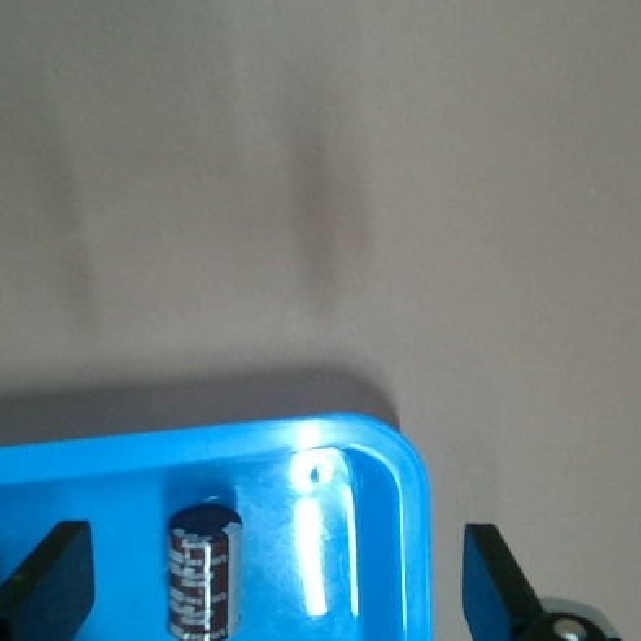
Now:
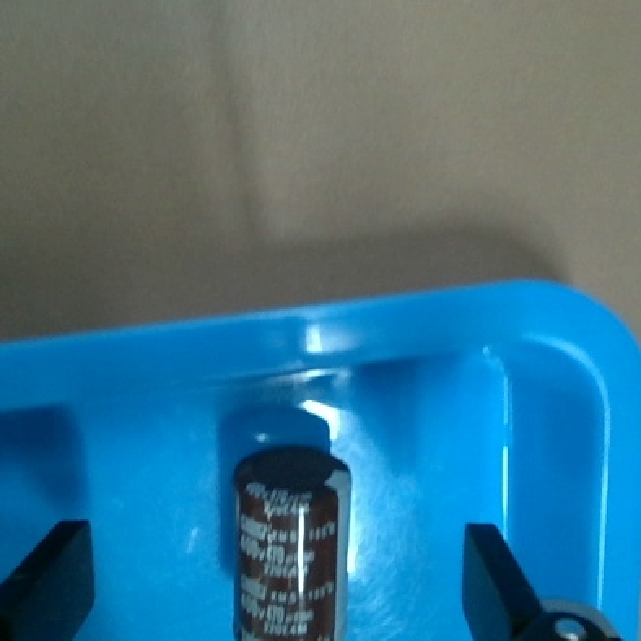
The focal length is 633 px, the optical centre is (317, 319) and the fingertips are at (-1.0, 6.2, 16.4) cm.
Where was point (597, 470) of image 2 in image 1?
[397, 540]
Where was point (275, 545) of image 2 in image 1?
[189, 567]
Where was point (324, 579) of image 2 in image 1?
[220, 590]
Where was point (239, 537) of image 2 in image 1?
[169, 562]
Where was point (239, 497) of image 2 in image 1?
[170, 537]
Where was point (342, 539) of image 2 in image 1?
[233, 565]
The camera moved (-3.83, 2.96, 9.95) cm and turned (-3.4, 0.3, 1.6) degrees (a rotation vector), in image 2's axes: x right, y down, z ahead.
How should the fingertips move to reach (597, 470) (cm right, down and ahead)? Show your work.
Same point in image 1: (397, 540)
Lens distortion: small
With the camera's turn undone = (397, 540) rotated by (3.4, -0.3, -1.6) degrees = (398, 496)
Disparity in x = 398 - 597 = -199 px
Pixels from centre = 398 - 317 = 81 px
Depth = (focal length × move right - pixels from centre × move ahead) / disparity = (633 × (-3.83) - 81 × 9.95) / (-199) = (-2424.39 - 805.95) / (-199) = -3230.34 / (-199) = 16.2 cm
Right of the camera = (x - centre x) × depth / focal length = (597 - 317) × 16.2 / 633 = 7.2 cm
Down from the camera = (y - centre y) × depth / focal length = (470 - 319) × 16.2 / 633 = 3.9 cm
Offset = (right, down, depth) - fingertips = (7.2, 3.9, 16.2) - (-1.0, 6.2, 16.4) = (8.2, -2.3, -0.2) cm
Between the fingers? no
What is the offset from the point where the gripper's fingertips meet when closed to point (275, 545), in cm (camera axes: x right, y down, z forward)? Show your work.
Same point in image 1: (189, 567)
Lens distortion: small
With the camera's turn undone = (189, 567) rotated by (3.4, -0.3, -1.6) degrees = (195, 528)
Disparity in x = 195 - 275 = -80 px
Pixels from centre = 195 - 317 = -122 px
Depth = (focal length × move right - pixels from centre × move ahead) / disparity = (633 × (-3.83) - (-122) × 9.95) / (-80) = (-2424.39 - (-1213.9)) / (-80) = -1210.49 / (-80) = 15.1 cm
Right of the camera = (x - centre x) × depth / focal length = (275 - 317) × 15.1 / 633 = -1.0 cm
Down from the camera = (y - centre y) × depth / focal length = (545 - 319) × 15.1 / 633 = 5.4 cm
Offset = (right, down, depth) - fingertips = (-1.0, 5.4, 15.1) - (-1.0, 6.2, 16.4) = (0.0, -0.8, -1.3) cm
Between the fingers? yes
